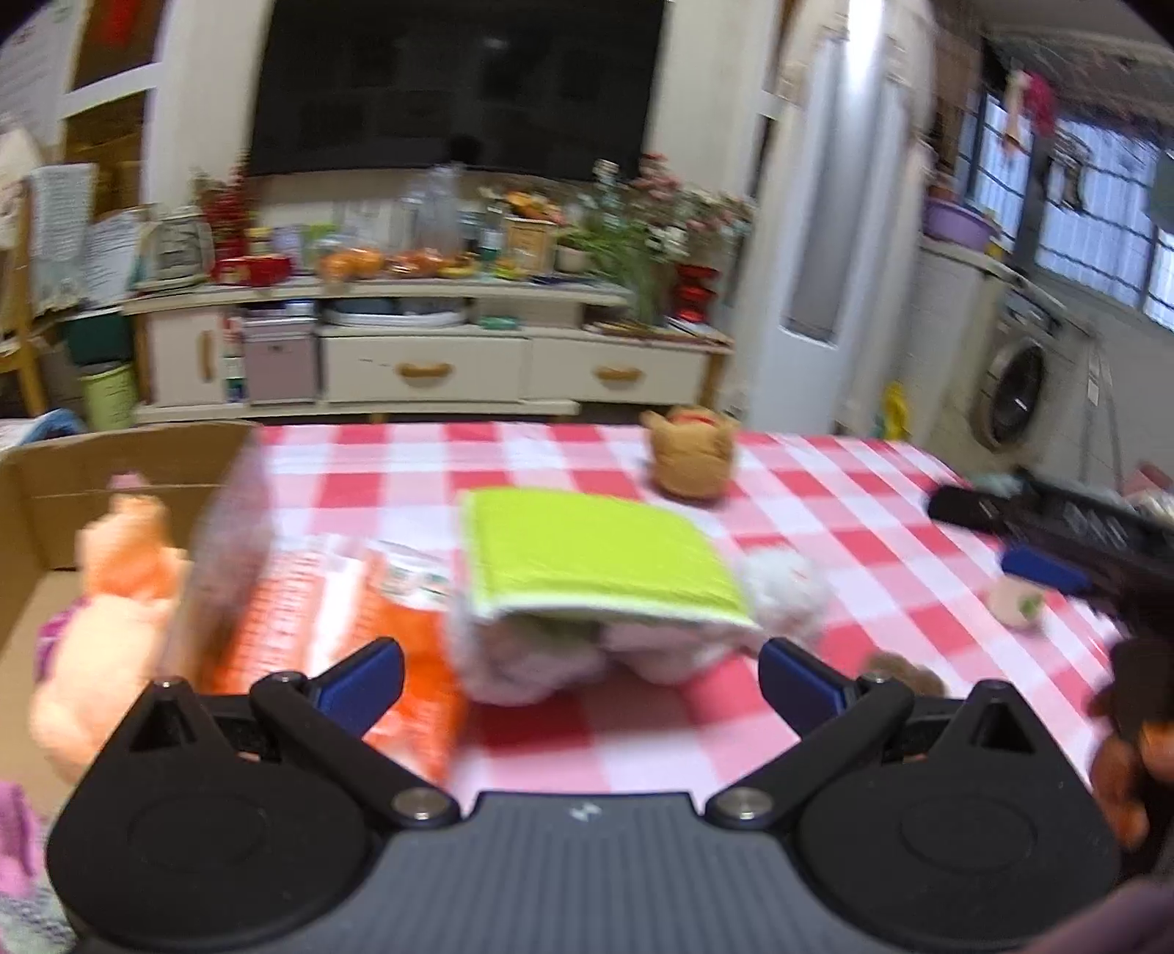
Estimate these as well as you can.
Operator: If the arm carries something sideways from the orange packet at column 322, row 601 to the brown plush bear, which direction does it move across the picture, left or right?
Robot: Right
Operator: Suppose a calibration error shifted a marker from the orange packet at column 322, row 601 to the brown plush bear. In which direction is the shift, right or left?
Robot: Right
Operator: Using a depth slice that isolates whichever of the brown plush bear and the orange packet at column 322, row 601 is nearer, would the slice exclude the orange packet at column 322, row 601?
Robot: No
